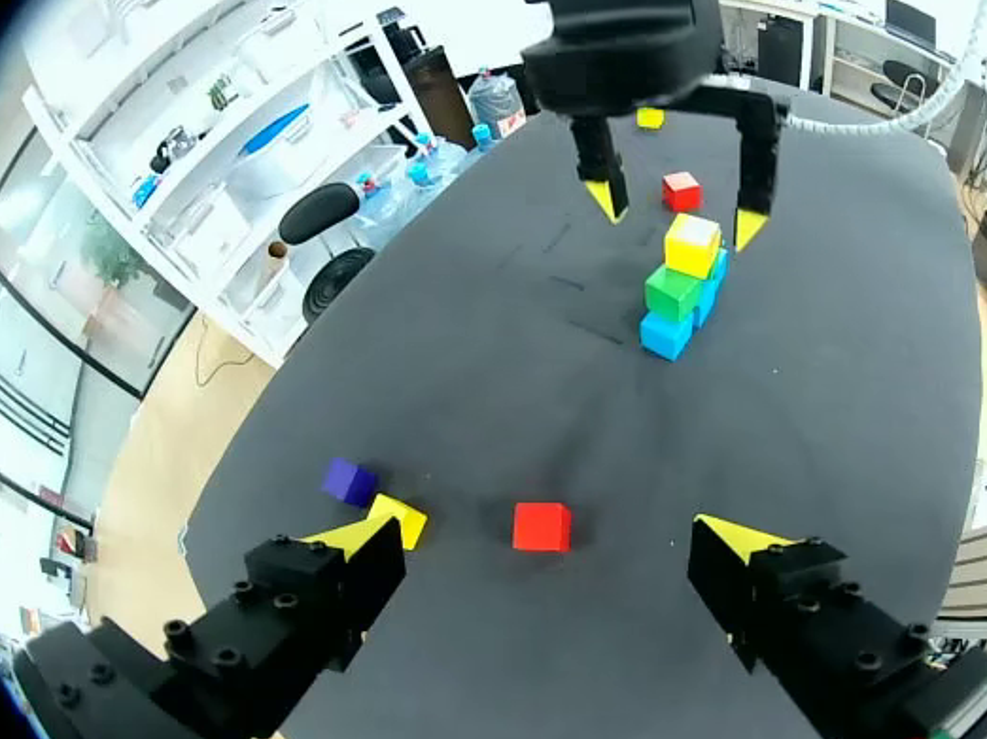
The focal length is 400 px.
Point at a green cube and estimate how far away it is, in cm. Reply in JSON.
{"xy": [670, 292], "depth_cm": 25.7}
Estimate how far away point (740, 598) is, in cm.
7.3
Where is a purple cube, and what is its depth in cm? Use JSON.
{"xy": [346, 481], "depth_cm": 27.9}
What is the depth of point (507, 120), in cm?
179.0
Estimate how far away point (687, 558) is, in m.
0.227
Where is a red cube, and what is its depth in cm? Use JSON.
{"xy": [539, 522], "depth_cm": 23.4}
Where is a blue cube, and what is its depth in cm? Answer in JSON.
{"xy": [662, 337], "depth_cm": 28.1}
